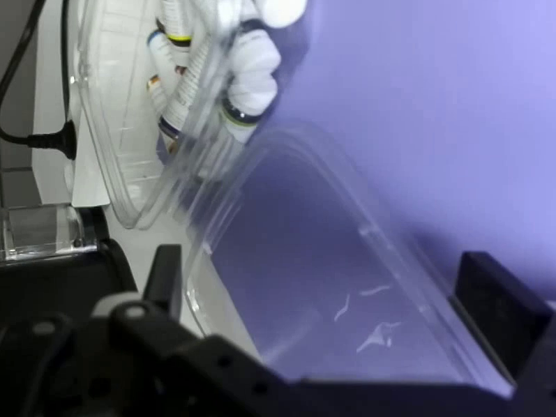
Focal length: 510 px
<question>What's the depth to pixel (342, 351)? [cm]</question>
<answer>24.8</answer>
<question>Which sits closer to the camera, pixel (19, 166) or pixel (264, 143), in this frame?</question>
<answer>pixel (264, 143)</answer>
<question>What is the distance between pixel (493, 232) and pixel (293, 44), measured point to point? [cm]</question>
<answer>13.1</answer>
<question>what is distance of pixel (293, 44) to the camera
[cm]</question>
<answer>25.2</answer>
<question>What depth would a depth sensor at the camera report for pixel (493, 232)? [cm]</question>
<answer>17.9</answer>
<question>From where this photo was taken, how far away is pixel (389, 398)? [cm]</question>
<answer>9.5</answer>
